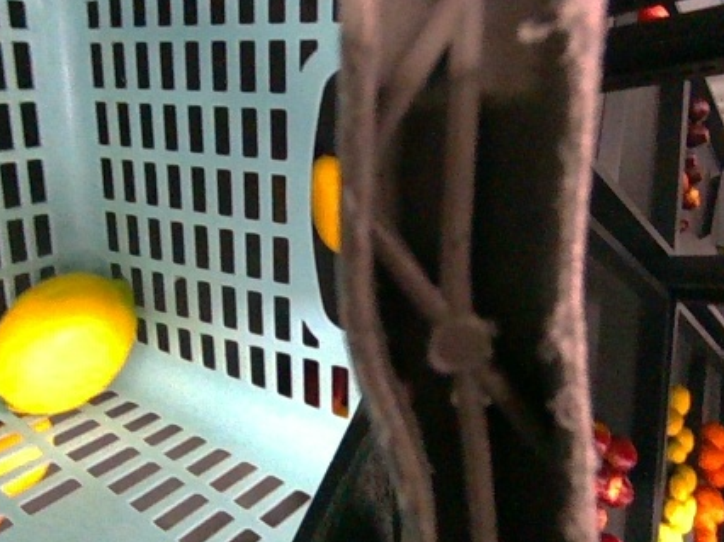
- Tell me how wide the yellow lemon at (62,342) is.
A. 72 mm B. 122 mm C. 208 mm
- A. 72 mm
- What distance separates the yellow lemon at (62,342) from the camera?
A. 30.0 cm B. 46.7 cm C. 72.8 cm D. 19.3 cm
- A. 30.0 cm
